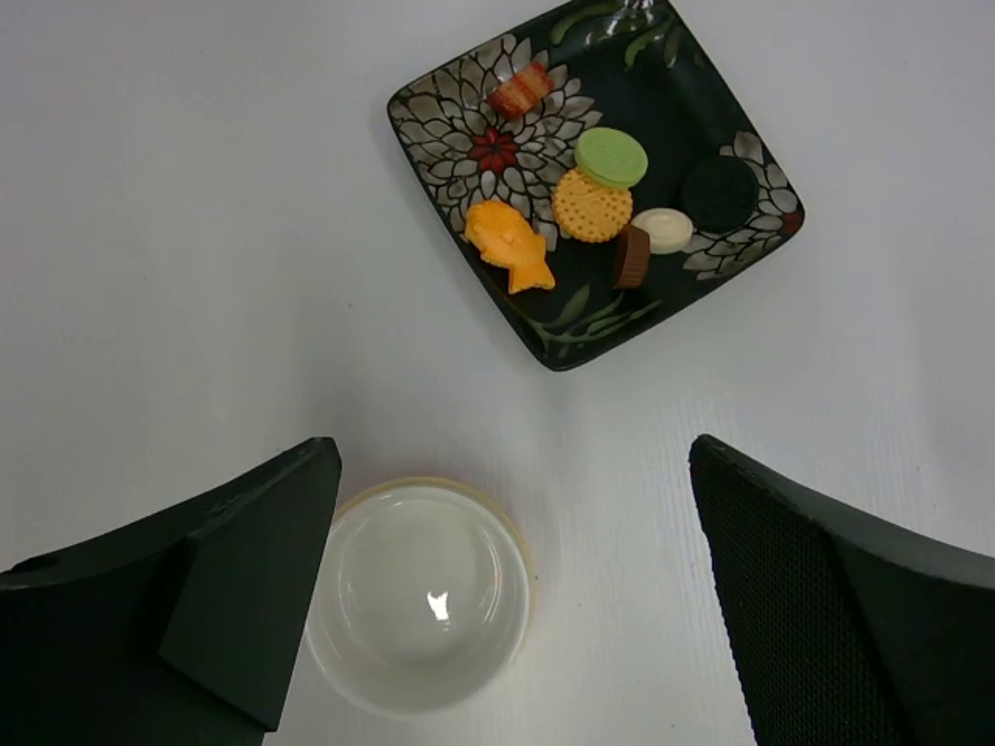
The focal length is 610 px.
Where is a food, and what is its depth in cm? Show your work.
Location: (579, 204)
Edge pixels: (552, 194), (627, 224)
Size in the image = √((627 - 552)² + (224 - 194)²) = 81 px
True size ≈ 4.8 cm
Depth = focal length · true size / size in the image = 610 · 4.8 / 81 = 36.1 cm
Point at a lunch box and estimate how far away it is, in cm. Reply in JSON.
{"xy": [422, 592], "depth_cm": 33.1}
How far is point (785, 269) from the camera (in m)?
0.382
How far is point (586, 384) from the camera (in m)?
0.363
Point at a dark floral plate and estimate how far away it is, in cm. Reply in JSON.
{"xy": [450, 117], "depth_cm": 35.9}
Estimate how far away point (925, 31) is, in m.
0.412
